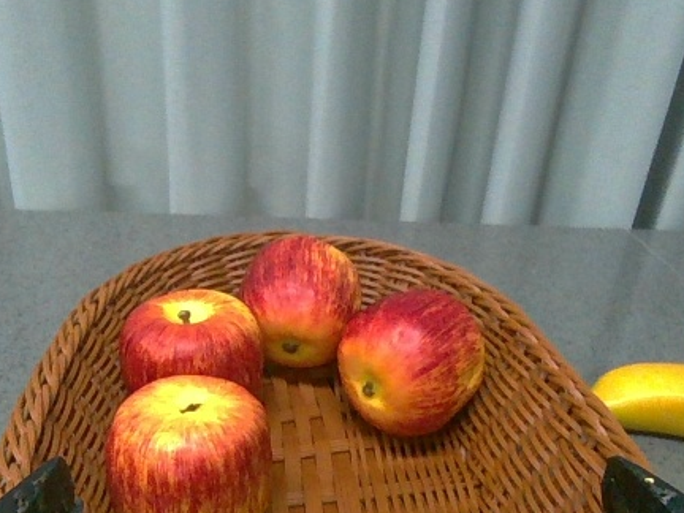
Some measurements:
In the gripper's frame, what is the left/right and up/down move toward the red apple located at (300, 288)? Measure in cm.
right by 0.7 / down by 8.0

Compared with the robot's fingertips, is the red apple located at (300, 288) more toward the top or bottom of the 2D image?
top

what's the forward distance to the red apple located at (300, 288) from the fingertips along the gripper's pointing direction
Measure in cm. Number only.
23.0

